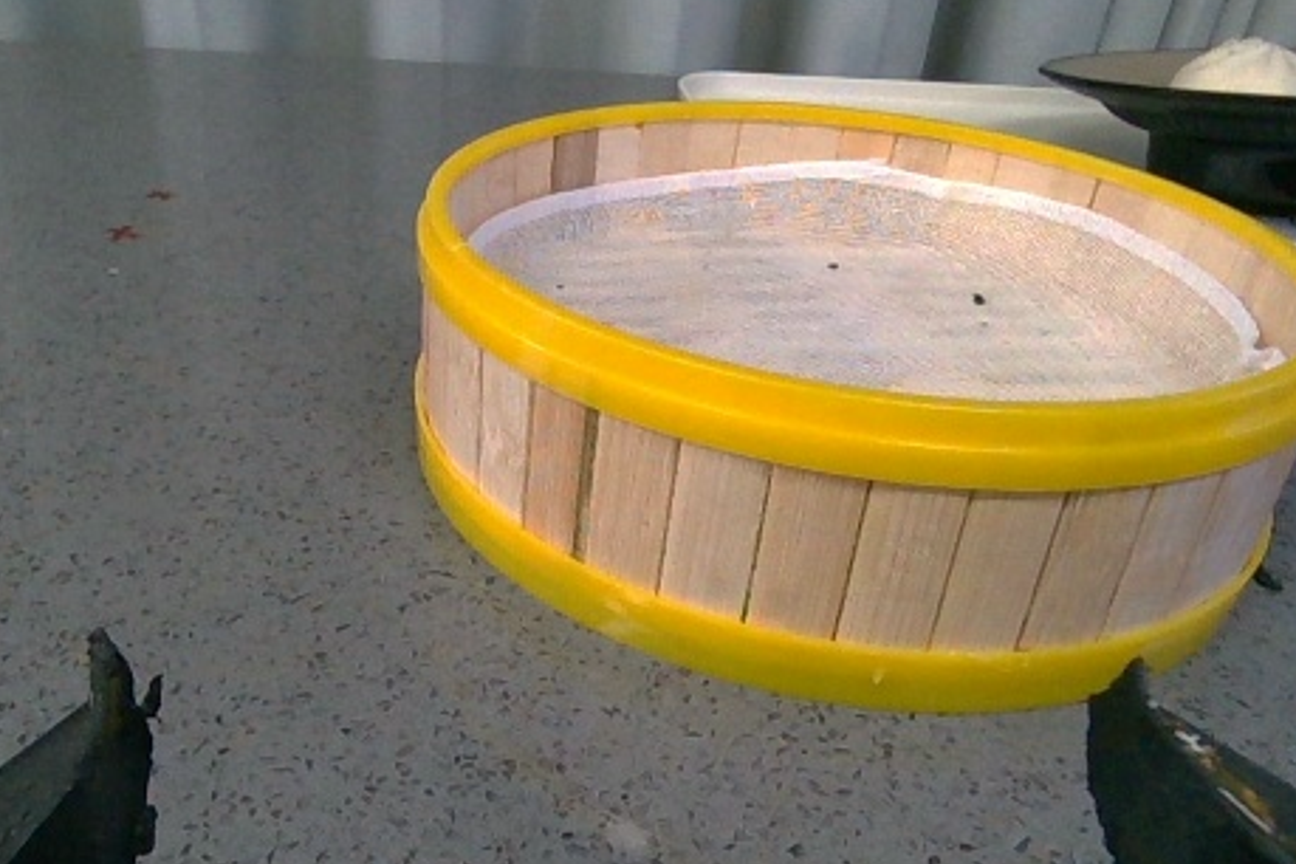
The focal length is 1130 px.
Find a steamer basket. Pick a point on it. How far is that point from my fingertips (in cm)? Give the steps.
Where the fingertips would meet: pixel (605, 729), depth ≈ 10.2 cm
Steamer basket: pixel (786, 532), depth ≈ 20.5 cm
Ahead = object depth - fingertip depth = 20.5 - 10.2 = 10.3 cm
Right of the fingertips ≈ 4.2 cm
Down from the fingertips ≈ -1.4 cm
Straight-line distance = √(ahead² + right² + down²) = √(10.3² + 4.2² + (-1.4)²) = 11.2 cm
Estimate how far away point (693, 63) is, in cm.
73.1
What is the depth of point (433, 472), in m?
0.272
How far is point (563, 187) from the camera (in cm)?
35.4
